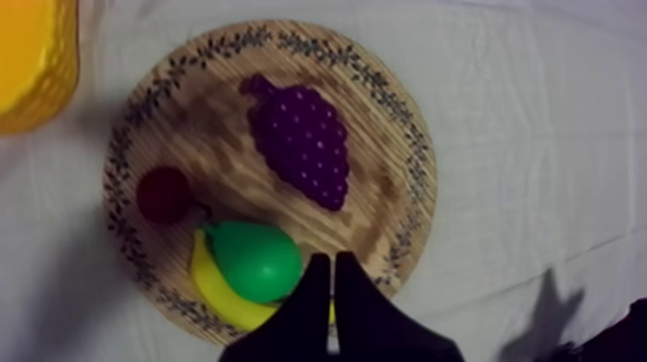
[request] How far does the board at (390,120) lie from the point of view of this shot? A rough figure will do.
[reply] about 14 inches
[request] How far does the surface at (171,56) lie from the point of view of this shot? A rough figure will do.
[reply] about 12 inches
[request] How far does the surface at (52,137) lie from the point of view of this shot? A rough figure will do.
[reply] about 12 inches
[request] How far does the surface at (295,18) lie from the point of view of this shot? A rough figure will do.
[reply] about 14 inches
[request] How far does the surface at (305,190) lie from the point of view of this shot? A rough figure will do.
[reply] about 13 inches
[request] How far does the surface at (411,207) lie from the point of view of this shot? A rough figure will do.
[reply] about 15 inches
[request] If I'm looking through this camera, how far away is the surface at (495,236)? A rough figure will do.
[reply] about 16 inches
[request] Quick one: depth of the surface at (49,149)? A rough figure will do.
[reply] about 12 inches
